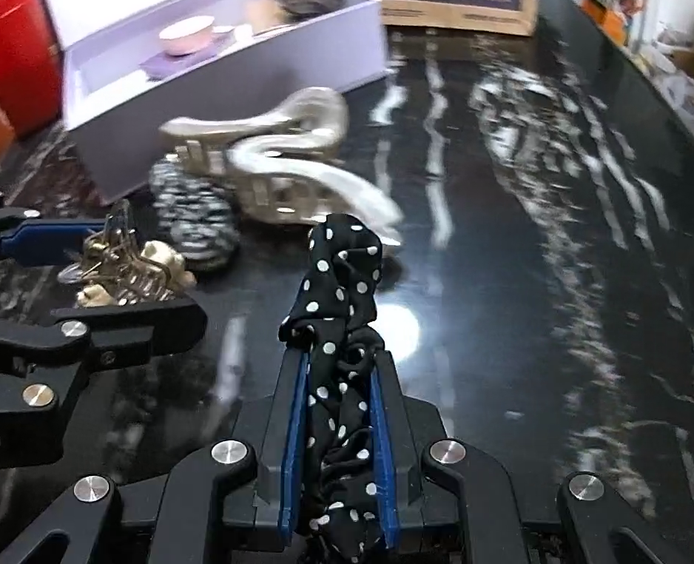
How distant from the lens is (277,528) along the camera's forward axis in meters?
0.068

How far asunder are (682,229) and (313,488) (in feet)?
0.693

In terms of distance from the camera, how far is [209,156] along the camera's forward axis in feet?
0.689

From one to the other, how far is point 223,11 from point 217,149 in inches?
11.81

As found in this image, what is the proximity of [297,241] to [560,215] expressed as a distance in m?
0.129

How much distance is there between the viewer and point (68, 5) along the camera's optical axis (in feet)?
1.098

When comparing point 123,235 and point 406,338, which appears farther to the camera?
point 406,338

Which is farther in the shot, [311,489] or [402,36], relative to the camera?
[402,36]

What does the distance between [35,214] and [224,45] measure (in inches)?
11.97

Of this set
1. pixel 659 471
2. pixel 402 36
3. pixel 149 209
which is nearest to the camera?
pixel 659 471

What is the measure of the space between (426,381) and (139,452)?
115 mm

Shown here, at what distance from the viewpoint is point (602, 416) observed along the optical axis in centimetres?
14.2

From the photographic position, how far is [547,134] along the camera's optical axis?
24.3 cm

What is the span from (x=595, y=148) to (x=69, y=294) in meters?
0.311

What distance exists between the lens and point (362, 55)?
0.289 metres

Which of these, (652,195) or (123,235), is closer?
(123,235)

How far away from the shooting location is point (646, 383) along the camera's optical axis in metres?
0.145

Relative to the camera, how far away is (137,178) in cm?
26.0

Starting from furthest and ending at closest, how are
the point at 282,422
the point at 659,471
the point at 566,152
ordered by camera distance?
the point at 566,152 → the point at 659,471 → the point at 282,422

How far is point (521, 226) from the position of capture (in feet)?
0.663

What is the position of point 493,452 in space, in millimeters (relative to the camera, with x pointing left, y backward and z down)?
(-50, -143, 59)

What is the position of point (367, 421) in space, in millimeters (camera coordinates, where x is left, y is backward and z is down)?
(-5, -106, 34)

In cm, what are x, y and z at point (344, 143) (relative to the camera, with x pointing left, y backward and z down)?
(0.1, -26.2, -8.2)
